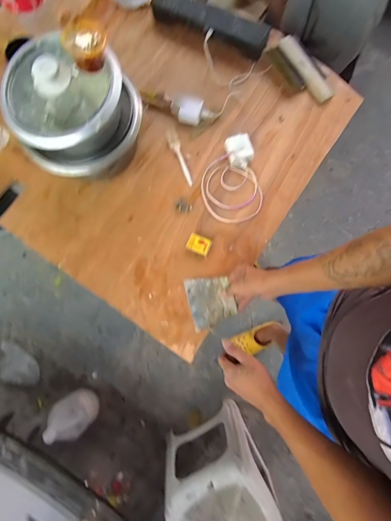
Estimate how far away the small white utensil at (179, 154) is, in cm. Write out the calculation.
Edge pixels: (171, 130), (190, 187)
Physical size: about 14.7 cm
Apparent size = sqrt((190 - 171)^2 + (187 - 130)^2) = 60 px
Focal length: about 280 px
Distance from the camera = focal length * physical size / apparent size = 280 * 14.7 / 60 = 68.6 cm
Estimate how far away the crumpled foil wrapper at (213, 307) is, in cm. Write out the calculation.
Edge pixels: (195, 278), (210, 329)
Physical size: about 11.5 cm
Apparent size = sqrt((210 - 195)^2 + (329 - 278)^2) = 53 px
Distance from the camera = focal length * physical size / apparent size = 280 * 11.5 / 53 = 60.8 cm
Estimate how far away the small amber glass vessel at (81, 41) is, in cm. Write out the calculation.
Edge pixels: (86, 18), (87, 71)
Physical size: about 8.9 cm
Apparent size = sqrt((87 - 86)^2 + (71 - 18)^2) = 53 px
Distance from the camera = focal length * physical size / apparent size = 280 * 8.9 / 53 = 47.0 cm
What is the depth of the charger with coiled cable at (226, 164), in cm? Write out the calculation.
Edge pixels: (232, 135), (232, 224)
Physical size: about 20.4 cm
Apparent size = 224 - 135 = 89 px
Distance from the camera = focal length * physical size / apparent size = 280 * 20.4 / 89 = 64.2 cm
